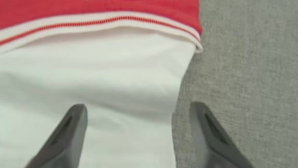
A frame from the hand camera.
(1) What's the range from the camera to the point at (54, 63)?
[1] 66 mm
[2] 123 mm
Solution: 2
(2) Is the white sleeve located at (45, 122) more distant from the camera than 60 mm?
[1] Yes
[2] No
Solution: 1
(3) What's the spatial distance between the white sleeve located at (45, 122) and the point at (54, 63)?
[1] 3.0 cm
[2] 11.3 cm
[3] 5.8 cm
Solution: 1
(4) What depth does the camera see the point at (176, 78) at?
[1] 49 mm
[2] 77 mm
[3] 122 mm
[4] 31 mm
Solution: 3
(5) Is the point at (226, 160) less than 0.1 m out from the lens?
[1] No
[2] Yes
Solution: 2
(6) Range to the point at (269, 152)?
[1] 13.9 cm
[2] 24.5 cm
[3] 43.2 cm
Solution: 1
